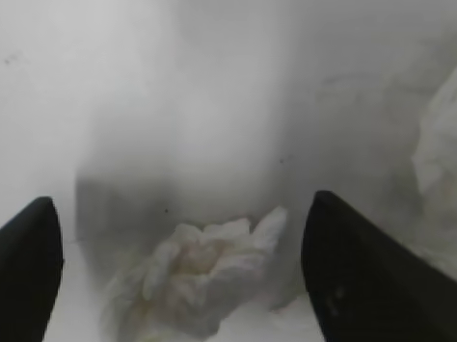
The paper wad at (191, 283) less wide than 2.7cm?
no
